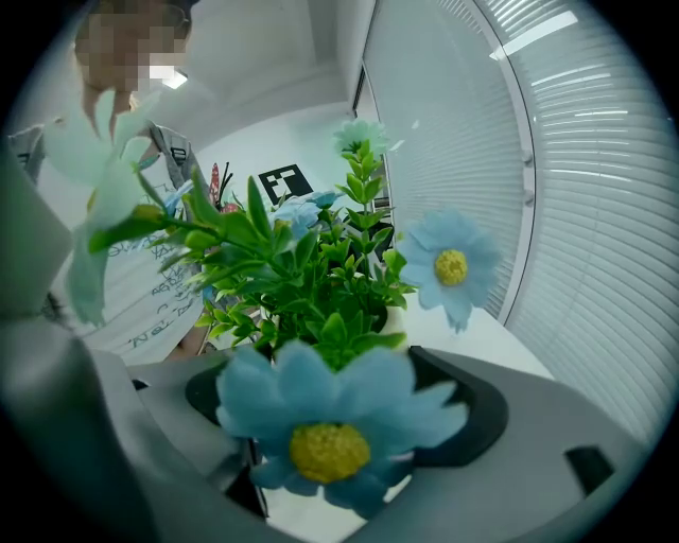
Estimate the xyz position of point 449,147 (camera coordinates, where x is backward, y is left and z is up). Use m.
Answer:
(-0.472, -0.434, 0.487)

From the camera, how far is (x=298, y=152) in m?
1.861

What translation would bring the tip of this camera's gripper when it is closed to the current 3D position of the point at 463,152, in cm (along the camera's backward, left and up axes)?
(-30.8, -45.0, 47.9)

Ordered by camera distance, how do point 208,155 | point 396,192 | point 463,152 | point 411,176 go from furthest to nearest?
point 208,155 > point 396,192 > point 411,176 > point 463,152

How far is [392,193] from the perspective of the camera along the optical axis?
121.8 centimetres

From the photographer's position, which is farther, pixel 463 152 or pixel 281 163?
pixel 281 163

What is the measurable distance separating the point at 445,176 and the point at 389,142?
2.225 ft

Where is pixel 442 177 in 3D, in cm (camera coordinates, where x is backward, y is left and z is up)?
(-57.7, -45.1, 40.8)

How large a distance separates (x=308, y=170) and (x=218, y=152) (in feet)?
4.680

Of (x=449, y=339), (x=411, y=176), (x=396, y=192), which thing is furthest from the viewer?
(x=396, y=192)

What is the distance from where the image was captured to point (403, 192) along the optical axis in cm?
100.7

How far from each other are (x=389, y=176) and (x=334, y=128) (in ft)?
4.492

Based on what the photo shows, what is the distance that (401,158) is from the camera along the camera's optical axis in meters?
0.885

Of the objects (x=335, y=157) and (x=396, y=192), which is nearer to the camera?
(x=396, y=192)

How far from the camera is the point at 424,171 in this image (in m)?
0.694

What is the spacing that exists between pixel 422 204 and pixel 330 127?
1902mm

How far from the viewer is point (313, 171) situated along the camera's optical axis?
6.448ft

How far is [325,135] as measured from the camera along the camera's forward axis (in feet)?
5.850

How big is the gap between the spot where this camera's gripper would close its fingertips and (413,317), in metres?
0.413

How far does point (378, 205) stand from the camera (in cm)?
207.4

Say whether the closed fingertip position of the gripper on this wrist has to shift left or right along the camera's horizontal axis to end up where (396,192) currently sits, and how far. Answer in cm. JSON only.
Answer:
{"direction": "right", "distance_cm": 43.6}

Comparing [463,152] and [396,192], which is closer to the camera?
[463,152]

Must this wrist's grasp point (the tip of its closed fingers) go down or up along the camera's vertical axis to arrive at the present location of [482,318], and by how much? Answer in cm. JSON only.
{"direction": "down", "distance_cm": 8.5}

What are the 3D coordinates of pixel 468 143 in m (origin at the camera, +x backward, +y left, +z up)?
(-0.375, -0.440, 0.435)

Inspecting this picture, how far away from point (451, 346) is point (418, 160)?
0.881 meters

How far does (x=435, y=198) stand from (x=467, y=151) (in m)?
0.292

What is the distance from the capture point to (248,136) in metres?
1.690
